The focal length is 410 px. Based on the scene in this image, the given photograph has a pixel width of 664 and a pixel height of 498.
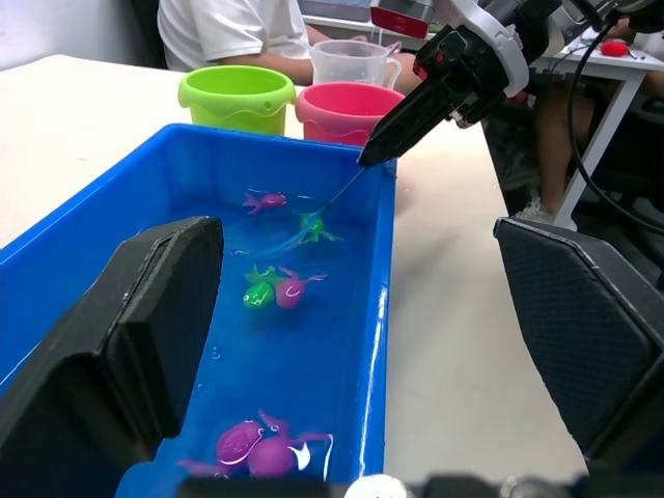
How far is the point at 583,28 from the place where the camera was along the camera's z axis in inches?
9.96

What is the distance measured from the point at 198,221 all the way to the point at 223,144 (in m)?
0.265

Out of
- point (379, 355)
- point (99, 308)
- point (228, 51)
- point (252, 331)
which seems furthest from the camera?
point (228, 51)

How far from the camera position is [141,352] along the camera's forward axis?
6.0 cm

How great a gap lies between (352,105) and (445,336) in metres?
0.279

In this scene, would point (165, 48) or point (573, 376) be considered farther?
point (165, 48)

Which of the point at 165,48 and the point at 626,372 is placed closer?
the point at 626,372

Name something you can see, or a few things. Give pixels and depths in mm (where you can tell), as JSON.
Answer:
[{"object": "white shirt", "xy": [233, 31], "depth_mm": 859}, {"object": "pink bucket", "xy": [348, 109]}]

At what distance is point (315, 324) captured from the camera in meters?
0.262

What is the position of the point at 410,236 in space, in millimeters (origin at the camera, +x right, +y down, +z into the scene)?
(72, -11, 376)

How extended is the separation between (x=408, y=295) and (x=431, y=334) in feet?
0.121

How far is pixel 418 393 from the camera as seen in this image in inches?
9.70

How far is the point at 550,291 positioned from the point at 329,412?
0.546 feet

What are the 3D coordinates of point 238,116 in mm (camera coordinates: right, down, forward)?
(-83, -117, 364)

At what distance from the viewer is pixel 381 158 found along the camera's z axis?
285 millimetres

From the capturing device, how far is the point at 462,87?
260 millimetres

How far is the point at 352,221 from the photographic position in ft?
1.142

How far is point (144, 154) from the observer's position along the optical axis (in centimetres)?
30.2
